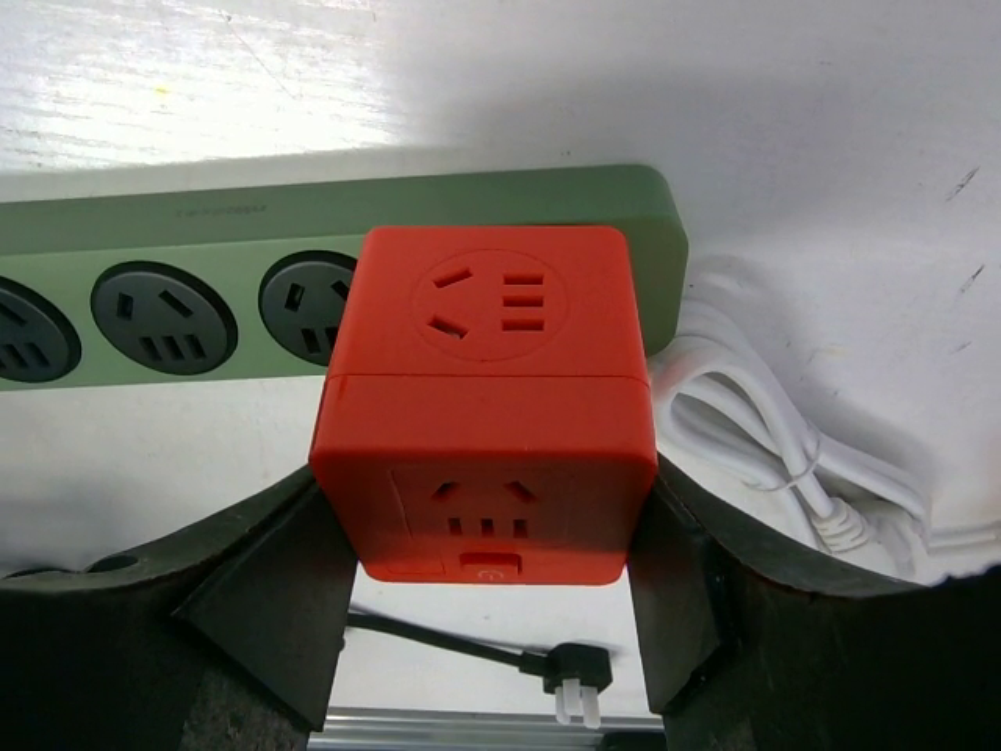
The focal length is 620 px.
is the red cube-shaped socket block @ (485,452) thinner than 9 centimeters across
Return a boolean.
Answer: True
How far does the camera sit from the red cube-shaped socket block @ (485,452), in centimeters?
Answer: The camera is 9.8 centimeters from the red cube-shaped socket block @ (485,452).
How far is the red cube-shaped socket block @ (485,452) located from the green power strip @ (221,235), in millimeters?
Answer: The distance is about 88 millimeters.
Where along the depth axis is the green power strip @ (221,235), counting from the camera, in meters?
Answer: 0.141 meters or so.
